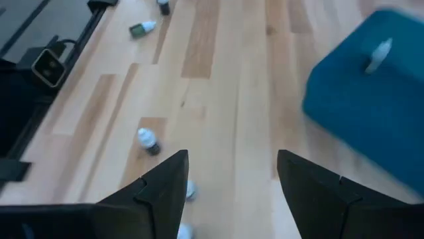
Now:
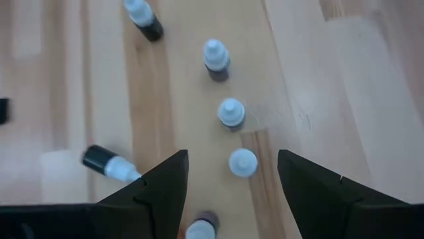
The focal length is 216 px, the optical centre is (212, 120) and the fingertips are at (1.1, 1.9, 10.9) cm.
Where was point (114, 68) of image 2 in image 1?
[116, 165]
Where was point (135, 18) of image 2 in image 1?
[142, 143]
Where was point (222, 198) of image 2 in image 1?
out of view
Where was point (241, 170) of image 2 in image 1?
out of view
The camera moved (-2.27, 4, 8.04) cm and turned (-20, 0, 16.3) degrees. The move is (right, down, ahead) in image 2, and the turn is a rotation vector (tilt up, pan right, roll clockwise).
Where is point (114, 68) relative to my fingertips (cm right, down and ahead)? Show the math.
Same point in image 1: (116, 165)
Lens distortion: small
Without the rotation = (116, 165) rotated by (20, 0, -16.3) degrees = (124, 114)
Disparity in y = 114 - 68 = 46 px
Pixels from centre = 114 - 120 = -6 px
Depth = (focal length * move down - pixels from centre * move ahead) / disparity = (216 * 4 - (-6) * 8.04) / 46 = (864 - (-48.24)) / 46 = 912.24 / 46 = 19.8 cm
Right of the camera = (x - centre x) * depth / focal length = (114 - 212) * 19.8 / 216 = -9.0 cm
Down from the camera = (y - centre y) * depth / focal length = (68 - 120) * 19.8 / 216 = -4.8 cm
Offset = (right, down, depth) - fingertips = (-9.0, -4.8, 19.8) - (1.1, 1.9, 10.9) = (-10.1, -6.7, 8.9) cm
Between the fingers? no
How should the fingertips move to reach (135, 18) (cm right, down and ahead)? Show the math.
Same point in image 1: (142, 143)
Lens distortion: small
Without the rotation = (142, 143) rotated by (20, 0, -16.3) degrees = (140, 87)
Disparity in y = 87 - 18 = 69 px
Pixels from centre = 87 - 120 = -33 px
Depth = (focal length * move down - pixels from centre * move ahead) / disparity = (216 * 4 - (-33) * 8.04) / 69 = (864 - (-265.32)) / 69 = 1129.32 / 69 = 16.4 cm
Right of the camera = (x - centre x) * depth / focal length = (135 - 212) * 16.4 / 216 = -5.8 cm
Down from the camera = (y - centre y) * depth / focal length = (18 - 120) * 16.4 / 216 = -7.7 cm
Offset = (right, down, depth) - fingertips = (-5.8, -7.7, 16.4) - (1.1, 1.9, 10.9) = (-6.9, -9.6, 5.5) cm
Between the fingers? no
